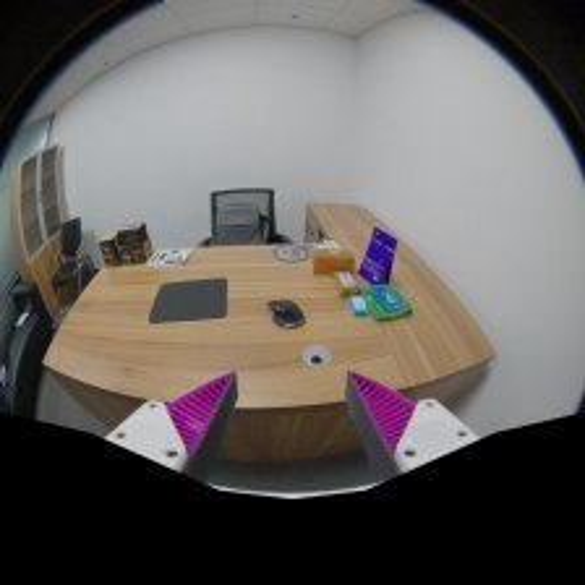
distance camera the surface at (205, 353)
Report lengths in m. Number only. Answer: 0.528
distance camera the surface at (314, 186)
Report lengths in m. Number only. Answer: 1.944
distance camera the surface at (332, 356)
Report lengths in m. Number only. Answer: 0.550
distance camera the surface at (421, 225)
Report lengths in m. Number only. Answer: 1.035
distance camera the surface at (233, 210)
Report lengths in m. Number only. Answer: 1.296
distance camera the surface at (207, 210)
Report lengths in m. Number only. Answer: 1.950
